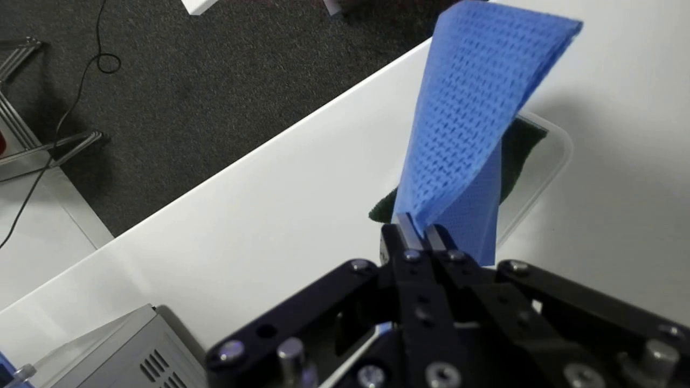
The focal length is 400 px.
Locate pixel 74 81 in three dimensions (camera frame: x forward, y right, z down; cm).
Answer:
(168.4, -115.9, -48.5)

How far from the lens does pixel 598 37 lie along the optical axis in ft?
1.093

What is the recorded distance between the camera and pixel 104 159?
1.827 metres

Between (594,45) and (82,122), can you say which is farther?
(82,122)

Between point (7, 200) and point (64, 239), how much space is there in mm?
294

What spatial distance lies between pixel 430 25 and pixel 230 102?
2.508 ft

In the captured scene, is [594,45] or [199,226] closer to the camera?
[594,45]

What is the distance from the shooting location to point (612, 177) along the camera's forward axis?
37.5cm

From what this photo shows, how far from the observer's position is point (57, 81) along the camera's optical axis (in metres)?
1.716

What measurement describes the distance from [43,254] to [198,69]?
1.215m

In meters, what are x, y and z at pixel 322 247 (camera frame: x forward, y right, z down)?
(0.520, -0.030, 0.069)

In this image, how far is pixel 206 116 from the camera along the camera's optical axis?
1.532 meters

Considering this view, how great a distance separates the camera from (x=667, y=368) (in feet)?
0.296

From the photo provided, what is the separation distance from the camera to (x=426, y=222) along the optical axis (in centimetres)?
15.7

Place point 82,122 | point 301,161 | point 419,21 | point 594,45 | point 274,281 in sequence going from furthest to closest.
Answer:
point 82,122, point 419,21, point 274,281, point 301,161, point 594,45

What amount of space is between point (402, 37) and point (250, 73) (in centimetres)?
54.6

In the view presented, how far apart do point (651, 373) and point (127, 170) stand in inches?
79.78

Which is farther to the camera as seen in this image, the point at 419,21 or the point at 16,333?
the point at 419,21

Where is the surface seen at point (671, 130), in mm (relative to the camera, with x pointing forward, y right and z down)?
(344, 285, -56)

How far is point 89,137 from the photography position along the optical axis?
5.805 feet

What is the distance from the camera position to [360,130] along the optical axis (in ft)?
1.432

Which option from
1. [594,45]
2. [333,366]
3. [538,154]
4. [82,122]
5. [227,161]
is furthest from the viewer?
[82,122]

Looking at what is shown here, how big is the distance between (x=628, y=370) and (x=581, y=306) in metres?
0.017
